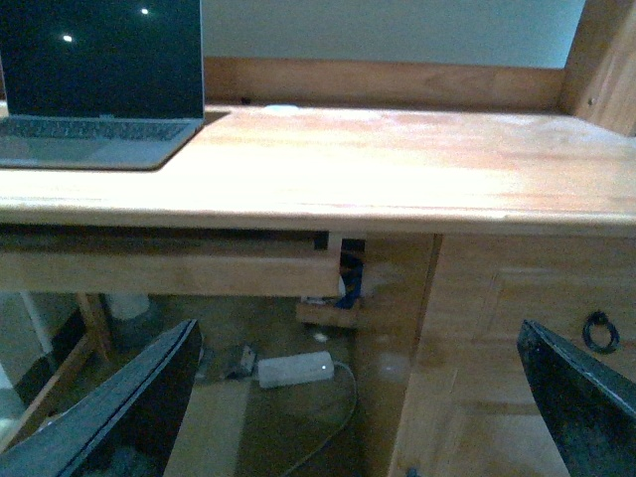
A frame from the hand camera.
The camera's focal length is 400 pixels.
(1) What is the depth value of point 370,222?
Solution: The camera is 36 centimeters from point 370,222.
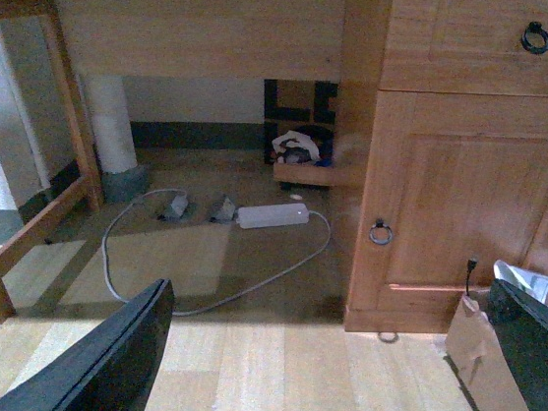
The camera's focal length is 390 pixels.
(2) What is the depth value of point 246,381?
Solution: The camera is 73 centimeters from point 246,381.
